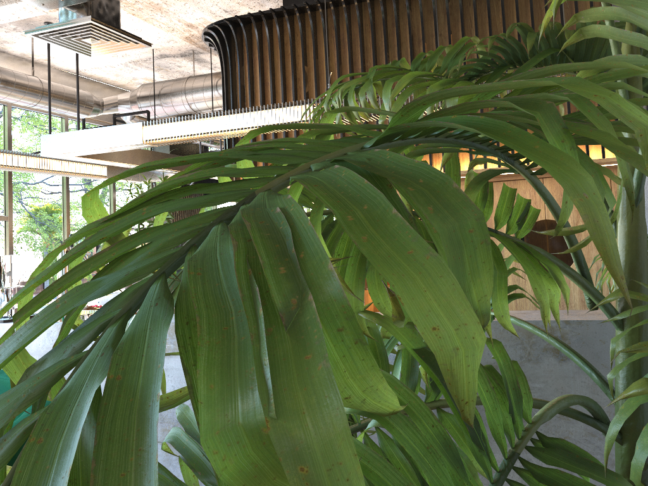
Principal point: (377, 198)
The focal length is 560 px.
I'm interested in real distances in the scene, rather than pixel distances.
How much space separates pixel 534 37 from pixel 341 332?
152 centimetres

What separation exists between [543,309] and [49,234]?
9.10m

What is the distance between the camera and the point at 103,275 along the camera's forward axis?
0.45 m

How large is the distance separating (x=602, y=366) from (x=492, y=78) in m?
1.41

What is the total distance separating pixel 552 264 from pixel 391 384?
0.46 metres

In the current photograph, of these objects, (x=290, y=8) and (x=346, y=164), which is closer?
(x=346, y=164)

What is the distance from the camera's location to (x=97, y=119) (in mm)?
9401

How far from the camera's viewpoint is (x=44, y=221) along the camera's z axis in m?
8.40

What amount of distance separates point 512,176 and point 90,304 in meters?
4.11

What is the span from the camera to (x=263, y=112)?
11.5 feet

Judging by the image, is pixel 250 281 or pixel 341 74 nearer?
pixel 250 281

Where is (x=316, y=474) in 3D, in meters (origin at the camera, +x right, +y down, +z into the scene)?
(-0.03, 0.12, 0.24)

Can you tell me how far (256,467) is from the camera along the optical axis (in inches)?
10.2

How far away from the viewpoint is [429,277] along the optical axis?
31cm

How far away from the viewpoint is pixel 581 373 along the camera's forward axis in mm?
2440

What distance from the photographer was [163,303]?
0.36 meters

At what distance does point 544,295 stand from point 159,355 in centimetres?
88

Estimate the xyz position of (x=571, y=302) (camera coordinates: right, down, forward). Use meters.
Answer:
(1.51, 0.81, 4.37)

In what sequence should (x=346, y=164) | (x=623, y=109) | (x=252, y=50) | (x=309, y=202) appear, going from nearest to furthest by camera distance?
(x=623, y=109) < (x=346, y=164) < (x=309, y=202) < (x=252, y=50)

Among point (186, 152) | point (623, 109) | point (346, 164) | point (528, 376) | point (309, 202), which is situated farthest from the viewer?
point (186, 152)

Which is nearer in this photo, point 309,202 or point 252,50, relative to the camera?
point 309,202

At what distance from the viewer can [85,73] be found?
9015 mm

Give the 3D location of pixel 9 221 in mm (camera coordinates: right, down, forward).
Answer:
(-5110, 321, 7807)
